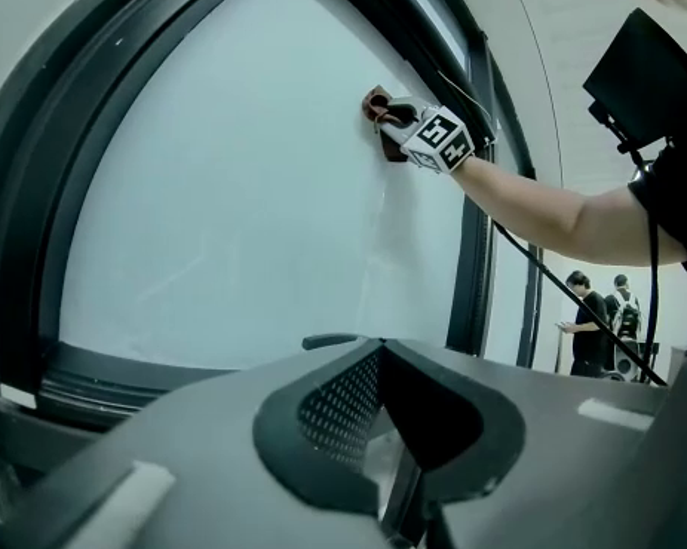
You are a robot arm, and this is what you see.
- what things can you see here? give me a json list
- ["whiteboard-like panel", "dark frame", "brown cloth", "arm", "cube with black and white markers", "black cable", "people in the background", "gripper"]
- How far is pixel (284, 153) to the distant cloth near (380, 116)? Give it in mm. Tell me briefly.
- Close to 200 millimeters.
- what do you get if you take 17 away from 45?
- taking 17 away from 45 leaves 28.
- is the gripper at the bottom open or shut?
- looks open
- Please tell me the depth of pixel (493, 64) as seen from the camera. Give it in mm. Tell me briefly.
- The depth is 827 millimeters.
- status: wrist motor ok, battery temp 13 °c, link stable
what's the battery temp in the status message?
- 13 °c
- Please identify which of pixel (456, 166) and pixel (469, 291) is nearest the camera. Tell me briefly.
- Pixel (456, 166) is the nearer one.
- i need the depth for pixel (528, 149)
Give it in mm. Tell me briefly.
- Around 1480 millimeters.
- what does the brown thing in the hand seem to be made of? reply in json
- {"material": "fabric"}
